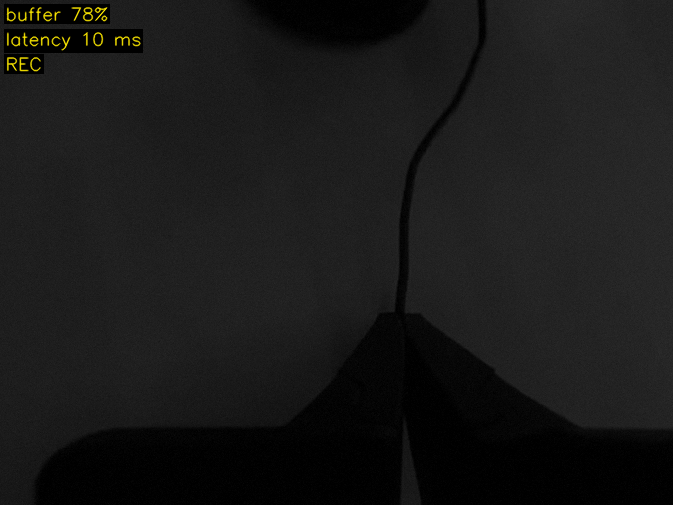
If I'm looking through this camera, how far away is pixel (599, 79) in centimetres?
14.4cm.
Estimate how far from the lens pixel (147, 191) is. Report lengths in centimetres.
11.6cm.
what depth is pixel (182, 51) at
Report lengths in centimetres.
12.7cm.
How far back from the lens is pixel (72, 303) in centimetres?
10.7cm.
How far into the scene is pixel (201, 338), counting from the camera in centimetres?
10.8cm.
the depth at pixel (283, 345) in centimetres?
11.0cm.
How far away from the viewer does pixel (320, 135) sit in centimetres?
12.6cm.
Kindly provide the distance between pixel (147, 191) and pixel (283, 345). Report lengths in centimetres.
5.1cm.
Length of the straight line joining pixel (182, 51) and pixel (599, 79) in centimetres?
12.9cm.
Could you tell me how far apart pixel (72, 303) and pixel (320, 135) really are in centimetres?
7.4cm.
